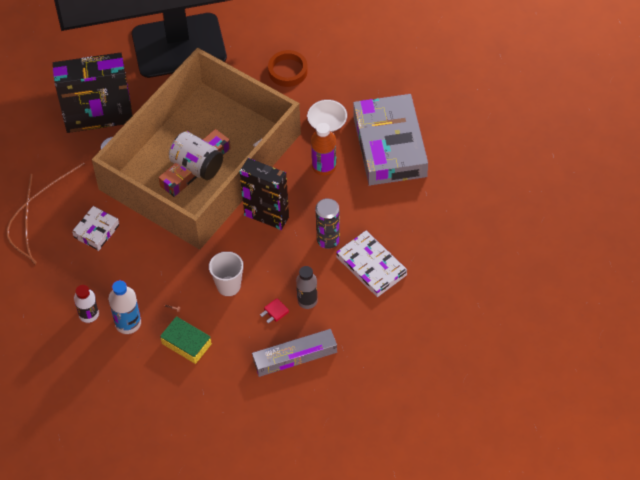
the bowl near (327, 114) observed depth: 3.97 m.
pixel (334, 426) distance from viewpoint: 3.52 m.
sensor-to-cup near (227, 272) distance: 3.71 m.
depth at the box near (371, 263): 3.71 m.
pixel (144, 134) distance from lens: 3.91 m.
distance between the box near (371, 263) and the bowl near (327, 114): 0.45 m.
pixel (557, 48) camera distance: 4.07 m.
depth at pixel (514, 92): 4.00 m.
